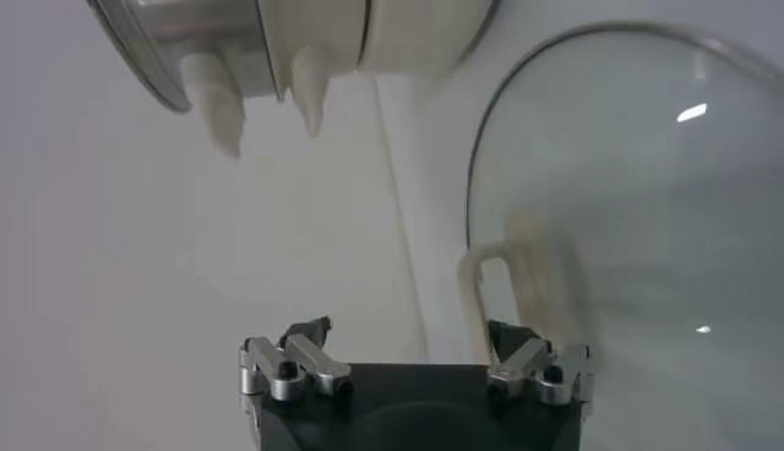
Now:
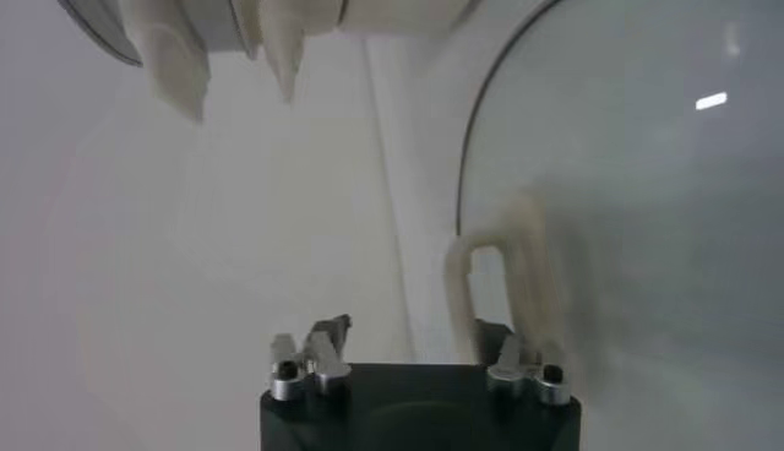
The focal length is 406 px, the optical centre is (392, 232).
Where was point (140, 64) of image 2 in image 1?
[185, 112]
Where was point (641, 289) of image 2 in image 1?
[629, 289]
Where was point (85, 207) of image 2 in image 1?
[119, 234]
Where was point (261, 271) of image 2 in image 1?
[283, 287]
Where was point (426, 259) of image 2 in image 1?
[439, 269]
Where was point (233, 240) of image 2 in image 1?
[255, 259]
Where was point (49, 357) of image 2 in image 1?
[90, 374]
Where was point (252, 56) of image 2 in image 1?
[282, 99]
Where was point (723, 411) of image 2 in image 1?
[701, 389]
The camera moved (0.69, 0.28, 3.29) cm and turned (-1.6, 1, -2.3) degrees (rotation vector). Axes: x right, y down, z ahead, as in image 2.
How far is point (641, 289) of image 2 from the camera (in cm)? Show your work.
In image 1: (629, 289)
Lens distortion: small
Corrected for the turn = (629, 289) rotated by (1.6, -1, 2.3) degrees = (617, 286)
Parallax in x = 617 - 641 = -24 px
Pixels from centre = 617 - 392 = 225 px
Depth = (focal length * move right - pixels from centre * move ahead) / parallax = (406 * 0.69 - 225 * 3.29) / (-24) = (280.14 - 740.25) / (-24) = -460.11 / (-24) = 19.2 cm
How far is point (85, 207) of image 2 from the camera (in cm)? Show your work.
In image 1: (119, 234)
Lens distortion: small
Corrected for the turn = (119, 234) rotated by (1.6, -1, 2.3) degrees = (109, 211)
Parallax in x = 109 - 85 = 24 px
Pixels from centre = 109 - 392 = -283 px
Depth = (focal length * move right - pixels from centre * move ahead) / parallax = (406 * 0.69 - (-283) * 3.29) / 24 = (280.14 - (-931.07)) / 24 = 1211.21 / 24 = 50.5 cm
